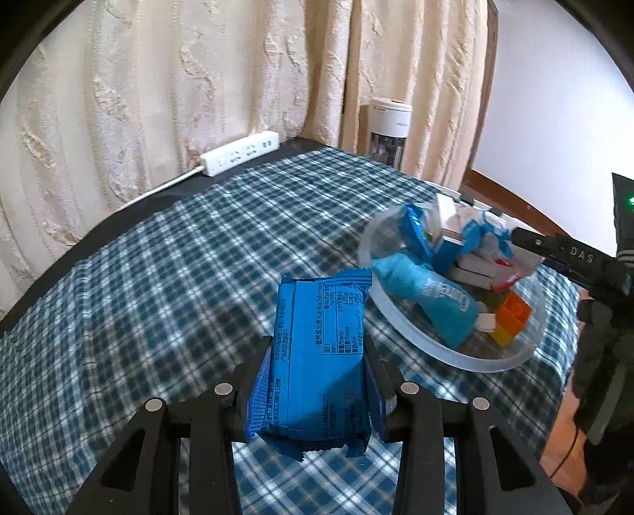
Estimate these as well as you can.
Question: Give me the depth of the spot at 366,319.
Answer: 21.7 centimeters

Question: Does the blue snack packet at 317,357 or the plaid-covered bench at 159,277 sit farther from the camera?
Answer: The plaid-covered bench

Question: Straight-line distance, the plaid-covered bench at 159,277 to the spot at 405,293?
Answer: 26.9 centimeters

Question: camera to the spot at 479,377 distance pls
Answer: 17.1 centimeters

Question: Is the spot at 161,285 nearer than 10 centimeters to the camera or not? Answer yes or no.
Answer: No

